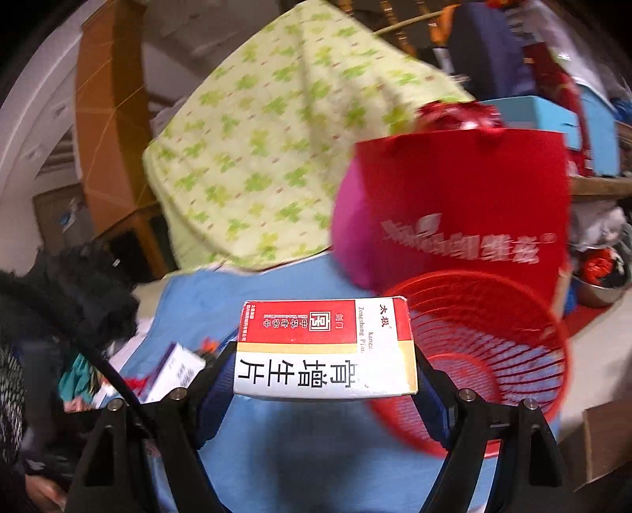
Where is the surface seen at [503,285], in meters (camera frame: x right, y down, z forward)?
(0.234, 0.010, 0.247)

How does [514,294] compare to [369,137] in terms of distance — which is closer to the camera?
[514,294]

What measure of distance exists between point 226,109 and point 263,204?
541 mm

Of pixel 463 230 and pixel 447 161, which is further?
pixel 463 230

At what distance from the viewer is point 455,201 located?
256mm

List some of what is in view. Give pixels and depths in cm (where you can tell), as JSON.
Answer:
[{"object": "red mesh basket", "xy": [481, 355]}, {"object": "cardboard box", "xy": [600, 442]}, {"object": "green-patterned pillow", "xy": [269, 158], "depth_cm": 99.7}, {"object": "red gift bag", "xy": [466, 214], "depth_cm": 25.4}]

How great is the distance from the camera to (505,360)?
25.3 centimetres

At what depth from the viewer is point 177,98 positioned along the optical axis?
2670 mm

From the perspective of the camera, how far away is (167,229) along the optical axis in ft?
3.669

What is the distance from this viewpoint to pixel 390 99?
53.2cm

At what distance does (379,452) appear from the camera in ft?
0.772

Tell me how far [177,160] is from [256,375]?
1291 millimetres

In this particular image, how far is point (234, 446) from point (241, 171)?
1.073 m

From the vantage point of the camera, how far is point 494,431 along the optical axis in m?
0.051

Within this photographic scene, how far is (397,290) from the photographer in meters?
0.288

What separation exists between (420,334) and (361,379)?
0.271 meters

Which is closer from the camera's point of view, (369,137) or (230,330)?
(230,330)

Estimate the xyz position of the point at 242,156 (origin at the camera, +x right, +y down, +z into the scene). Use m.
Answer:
(-0.360, -0.570, 0.990)
